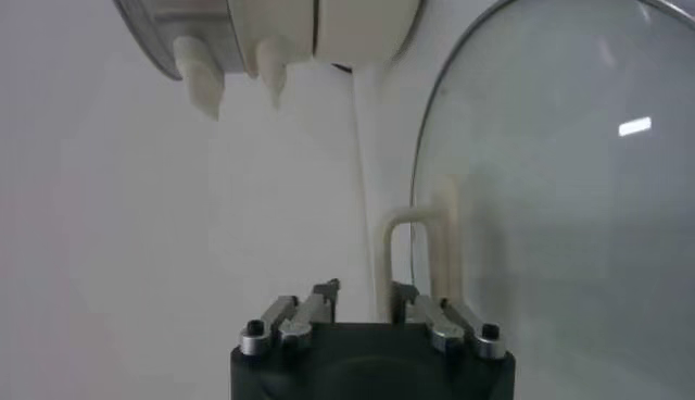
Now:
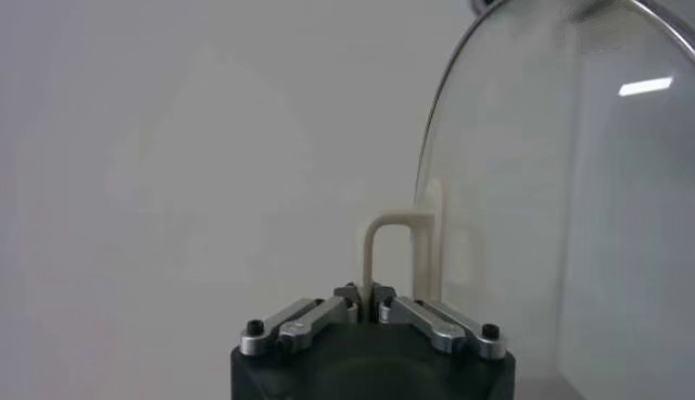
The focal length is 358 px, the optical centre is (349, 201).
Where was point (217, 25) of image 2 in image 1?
out of view
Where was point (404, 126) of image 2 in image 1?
[193, 186]
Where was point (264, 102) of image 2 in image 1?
[38, 177]
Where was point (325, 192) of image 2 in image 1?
[115, 264]
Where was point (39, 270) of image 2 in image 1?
out of view
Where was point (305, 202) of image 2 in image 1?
[93, 278]
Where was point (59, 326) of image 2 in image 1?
out of view
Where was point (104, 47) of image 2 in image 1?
out of view
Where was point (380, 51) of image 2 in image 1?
[161, 117]
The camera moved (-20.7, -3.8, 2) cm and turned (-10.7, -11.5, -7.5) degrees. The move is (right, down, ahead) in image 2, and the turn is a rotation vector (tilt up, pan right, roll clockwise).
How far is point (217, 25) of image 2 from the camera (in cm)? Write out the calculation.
In image 1: out of view, so can't triangulate
Depth ≈ 57.0 cm
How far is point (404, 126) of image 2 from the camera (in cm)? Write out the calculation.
In image 1: (193, 186)
Lens distortion: small
Corrected for the turn = (193, 186) rotated by (10.7, 11.5, 7.5) degrees = (277, 106)
Parallax in x = 277 − 404 = -127 px
Pixels from centre = 277 − 349 = -72 px
Depth = (focal length × move right − pixels from centre × move ahead) ÷ parallax = (358 × (-20.7) − (-72) × 2) ÷ (-127) = (-7410.6 − (-144)) ÷ (-127) = -7266.6 ÷ (-127) = 57.2 cm
